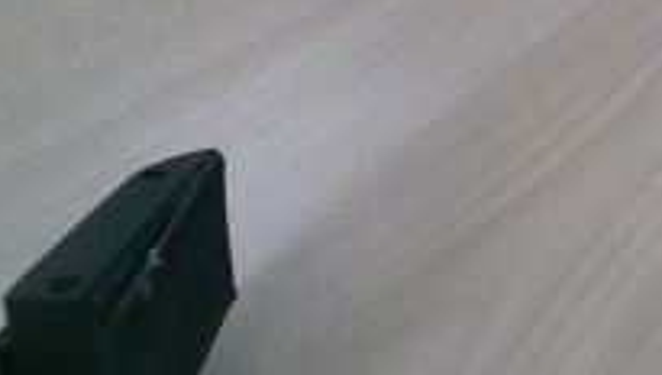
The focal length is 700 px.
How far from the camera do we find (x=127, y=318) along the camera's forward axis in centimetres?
7.2

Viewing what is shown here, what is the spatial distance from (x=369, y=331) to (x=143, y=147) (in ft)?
0.189

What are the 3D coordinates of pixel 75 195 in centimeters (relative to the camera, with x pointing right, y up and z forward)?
(-4.7, -0.1, 13.7)

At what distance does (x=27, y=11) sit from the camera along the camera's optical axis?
15.0 centimetres

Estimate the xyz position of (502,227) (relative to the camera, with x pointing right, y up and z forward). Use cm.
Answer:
(3.9, -0.9, 15.4)

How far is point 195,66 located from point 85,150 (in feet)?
0.095

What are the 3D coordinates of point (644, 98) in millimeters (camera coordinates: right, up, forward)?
(85, 24, 180)

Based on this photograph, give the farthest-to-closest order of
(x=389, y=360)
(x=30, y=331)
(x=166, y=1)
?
(x=166, y=1) > (x=389, y=360) > (x=30, y=331)

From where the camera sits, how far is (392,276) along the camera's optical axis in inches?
5.69

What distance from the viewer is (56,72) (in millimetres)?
146

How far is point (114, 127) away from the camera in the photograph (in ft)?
0.473

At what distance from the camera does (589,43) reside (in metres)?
0.183

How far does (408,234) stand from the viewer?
0.489 ft

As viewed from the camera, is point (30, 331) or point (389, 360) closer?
point (30, 331)

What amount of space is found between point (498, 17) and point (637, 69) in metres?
0.042

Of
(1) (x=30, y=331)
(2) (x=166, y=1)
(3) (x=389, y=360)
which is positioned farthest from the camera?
(2) (x=166, y=1)

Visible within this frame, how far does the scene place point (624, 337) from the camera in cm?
15.0

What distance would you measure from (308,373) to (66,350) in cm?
7.1

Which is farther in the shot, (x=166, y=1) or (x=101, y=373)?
(x=166, y=1)

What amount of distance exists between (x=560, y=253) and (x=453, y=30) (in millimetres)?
62

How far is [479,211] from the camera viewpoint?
0.155 meters

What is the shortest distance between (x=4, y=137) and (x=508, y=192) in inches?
4.09

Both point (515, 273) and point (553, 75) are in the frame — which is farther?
point (553, 75)
